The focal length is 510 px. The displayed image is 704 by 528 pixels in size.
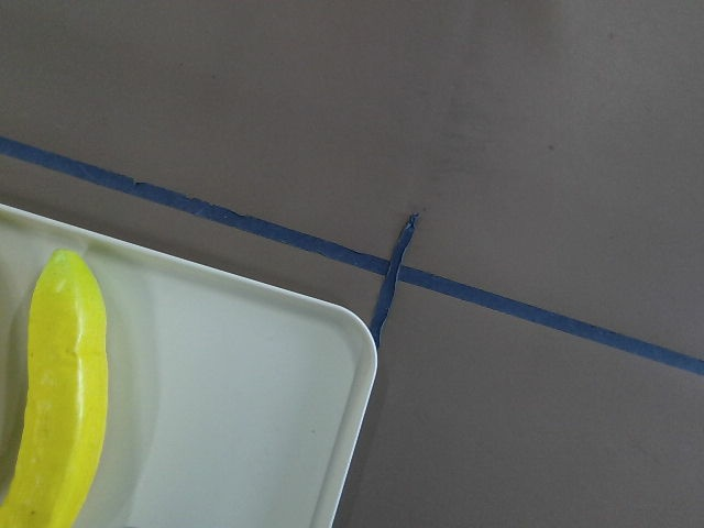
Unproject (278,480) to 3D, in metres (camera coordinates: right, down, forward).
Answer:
(-0.044, 0.127, 0.304)

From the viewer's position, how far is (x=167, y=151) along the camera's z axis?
0.314 m

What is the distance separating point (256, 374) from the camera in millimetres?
308

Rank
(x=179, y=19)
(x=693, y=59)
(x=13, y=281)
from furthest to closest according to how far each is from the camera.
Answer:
1. (x=693, y=59)
2. (x=179, y=19)
3. (x=13, y=281)

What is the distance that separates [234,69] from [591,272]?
0.868 ft

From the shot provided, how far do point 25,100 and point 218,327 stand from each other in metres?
0.179

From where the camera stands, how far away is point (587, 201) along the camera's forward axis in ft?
1.117

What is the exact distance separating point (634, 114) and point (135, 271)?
13.46 inches

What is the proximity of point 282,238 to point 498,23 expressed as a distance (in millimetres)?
205

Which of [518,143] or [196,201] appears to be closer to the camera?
[196,201]

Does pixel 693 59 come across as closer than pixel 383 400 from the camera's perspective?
No

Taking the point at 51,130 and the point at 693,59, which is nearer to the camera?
the point at 51,130

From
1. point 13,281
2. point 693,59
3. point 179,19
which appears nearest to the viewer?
point 13,281

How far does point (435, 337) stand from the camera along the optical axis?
323 mm

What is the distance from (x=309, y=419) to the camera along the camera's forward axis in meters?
0.309

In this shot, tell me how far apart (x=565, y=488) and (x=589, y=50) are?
29.2 centimetres

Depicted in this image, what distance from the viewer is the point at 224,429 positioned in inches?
11.96

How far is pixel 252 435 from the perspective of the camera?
1.000ft

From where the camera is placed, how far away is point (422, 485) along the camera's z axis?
1.035ft

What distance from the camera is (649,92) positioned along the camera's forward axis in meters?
0.351

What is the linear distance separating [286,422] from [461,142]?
0.209 m

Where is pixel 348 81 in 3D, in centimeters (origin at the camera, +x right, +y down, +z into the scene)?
(-0.3, -11.9, 32.9)

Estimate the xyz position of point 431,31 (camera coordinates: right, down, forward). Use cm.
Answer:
(5.2, -15.5, 33.7)
